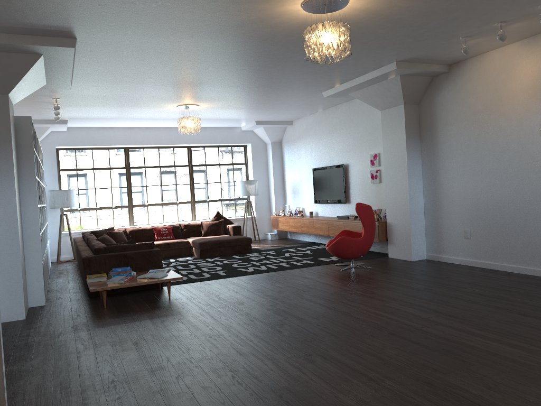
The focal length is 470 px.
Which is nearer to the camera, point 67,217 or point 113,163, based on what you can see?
point 67,217

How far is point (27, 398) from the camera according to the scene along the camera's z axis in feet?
10.3

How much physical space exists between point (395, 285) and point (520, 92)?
9.64ft

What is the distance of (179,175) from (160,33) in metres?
7.26

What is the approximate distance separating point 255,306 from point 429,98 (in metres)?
4.47

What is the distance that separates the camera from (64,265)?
9684 mm

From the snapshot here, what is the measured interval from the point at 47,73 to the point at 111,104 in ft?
8.58

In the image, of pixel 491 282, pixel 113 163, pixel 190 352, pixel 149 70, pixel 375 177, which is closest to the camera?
pixel 190 352

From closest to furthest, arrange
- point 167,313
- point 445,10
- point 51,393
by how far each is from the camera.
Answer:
point 51,393
point 445,10
point 167,313

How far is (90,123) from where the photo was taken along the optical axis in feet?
33.6

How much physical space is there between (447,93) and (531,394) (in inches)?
209

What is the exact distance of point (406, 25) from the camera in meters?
5.09

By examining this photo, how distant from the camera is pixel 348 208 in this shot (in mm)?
9723

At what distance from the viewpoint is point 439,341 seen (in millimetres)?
3756

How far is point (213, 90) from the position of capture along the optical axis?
770 centimetres

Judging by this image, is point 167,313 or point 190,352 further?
point 167,313

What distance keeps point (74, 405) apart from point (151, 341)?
123cm

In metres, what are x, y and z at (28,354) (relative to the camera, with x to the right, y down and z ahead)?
(-2.10, 1.31, 4.06)

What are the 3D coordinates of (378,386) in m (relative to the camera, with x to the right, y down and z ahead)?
(0.69, 1.17, 2.99)

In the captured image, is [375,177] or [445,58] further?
[375,177]

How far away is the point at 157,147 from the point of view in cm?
1168

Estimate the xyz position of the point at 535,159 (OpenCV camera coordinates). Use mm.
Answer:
(3323, -539, 5864)

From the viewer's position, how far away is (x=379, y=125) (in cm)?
863
